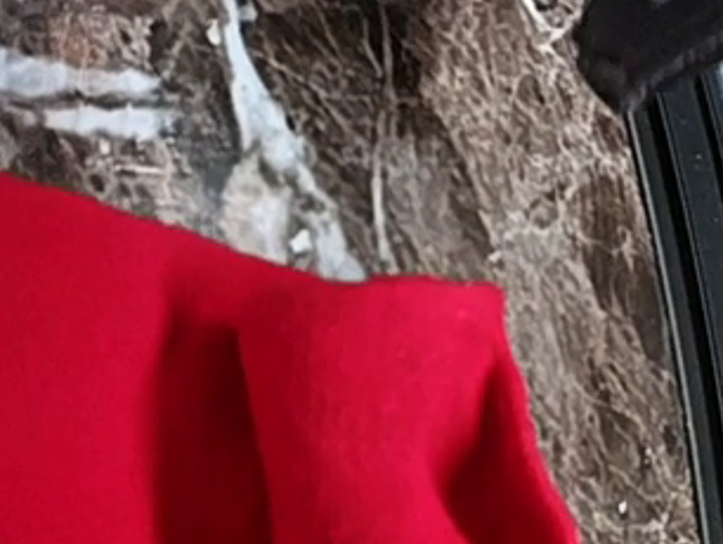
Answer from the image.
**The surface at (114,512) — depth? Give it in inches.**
It's roughly 3.2in from the lens.

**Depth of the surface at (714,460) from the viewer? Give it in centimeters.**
Somewhere near 17.1cm.

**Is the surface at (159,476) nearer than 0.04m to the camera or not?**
no

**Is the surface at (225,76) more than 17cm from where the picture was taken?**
no

